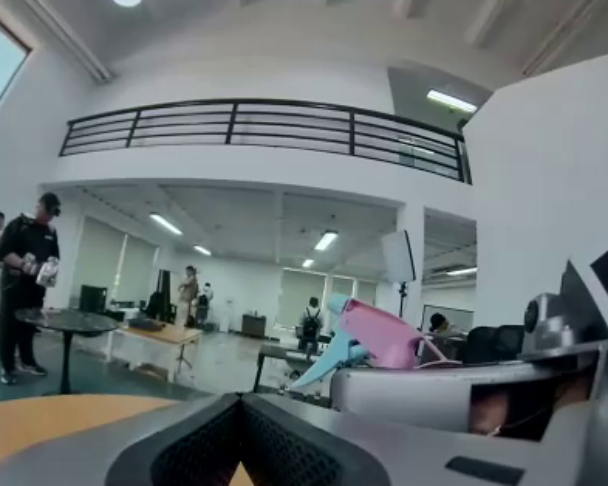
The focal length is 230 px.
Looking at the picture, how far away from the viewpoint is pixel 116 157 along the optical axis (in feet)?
6.567

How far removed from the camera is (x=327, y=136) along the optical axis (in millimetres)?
2421

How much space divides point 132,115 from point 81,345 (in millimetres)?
3081

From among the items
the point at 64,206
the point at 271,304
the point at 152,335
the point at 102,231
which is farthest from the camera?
the point at 271,304

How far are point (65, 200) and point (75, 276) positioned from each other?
123.5 cm

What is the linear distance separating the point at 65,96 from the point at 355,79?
3919 millimetres

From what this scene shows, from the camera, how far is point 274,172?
2.091m

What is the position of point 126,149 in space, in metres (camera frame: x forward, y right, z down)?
(2.029, -1.843, -1.118)

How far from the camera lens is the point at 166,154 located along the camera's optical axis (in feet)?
6.718

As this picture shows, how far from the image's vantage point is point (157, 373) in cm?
178.5

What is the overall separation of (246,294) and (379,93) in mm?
4628

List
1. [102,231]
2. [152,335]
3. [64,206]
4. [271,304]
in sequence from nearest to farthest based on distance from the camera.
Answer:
1. [152,335]
2. [64,206]
3. [102,231]
4. [271,304]

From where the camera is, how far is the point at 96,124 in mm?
2231

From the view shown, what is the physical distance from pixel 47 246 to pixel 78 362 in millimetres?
1323

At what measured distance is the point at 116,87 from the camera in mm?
2503

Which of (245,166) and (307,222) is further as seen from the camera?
(307,222)

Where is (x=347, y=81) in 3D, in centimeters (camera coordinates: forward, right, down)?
(271.6, 60.3, -195.5)

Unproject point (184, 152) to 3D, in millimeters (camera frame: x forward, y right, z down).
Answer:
(2065, -1114, -936)

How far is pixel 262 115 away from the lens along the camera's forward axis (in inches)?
95.07

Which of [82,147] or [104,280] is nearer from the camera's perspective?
[82,147]

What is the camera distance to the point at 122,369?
166.0 cm

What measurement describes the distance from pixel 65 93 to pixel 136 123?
1.503m
